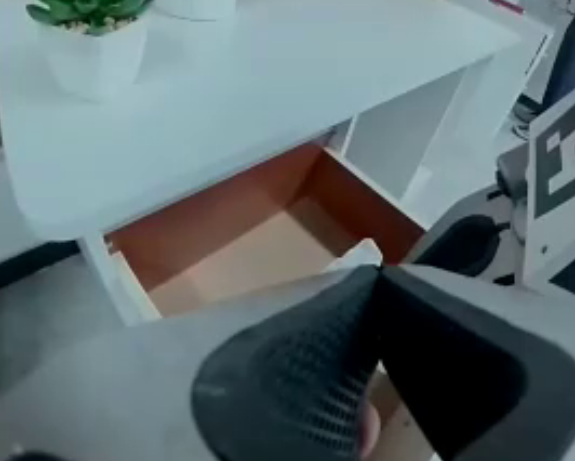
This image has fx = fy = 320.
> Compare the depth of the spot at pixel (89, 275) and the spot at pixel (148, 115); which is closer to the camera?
spot at pixel (148, 115)
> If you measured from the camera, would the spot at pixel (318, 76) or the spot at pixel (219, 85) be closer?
spot at pixel (219, 85)
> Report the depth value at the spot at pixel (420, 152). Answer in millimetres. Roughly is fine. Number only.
912
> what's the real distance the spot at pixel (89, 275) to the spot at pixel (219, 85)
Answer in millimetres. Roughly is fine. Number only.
214
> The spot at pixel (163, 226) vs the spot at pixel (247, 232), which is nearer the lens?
spot at pixel (163, 226)
